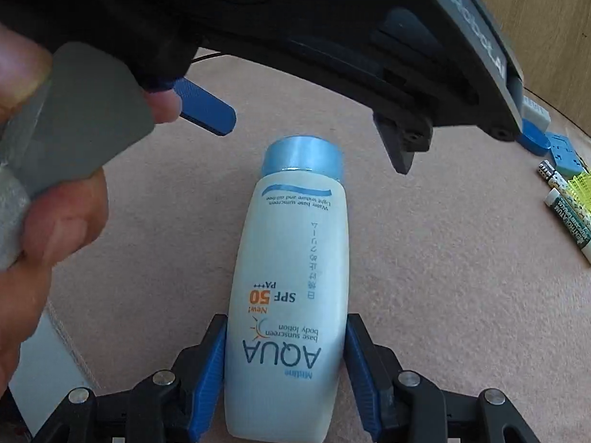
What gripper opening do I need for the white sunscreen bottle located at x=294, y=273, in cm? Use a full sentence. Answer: The width of the white sunscreen bottle located at x=294, y=273 is 4.6 centimeters.
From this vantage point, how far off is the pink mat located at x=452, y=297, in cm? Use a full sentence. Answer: By my estimate, the pink mat located at x=452, y=297 is 13.3 centimeters from the camera.
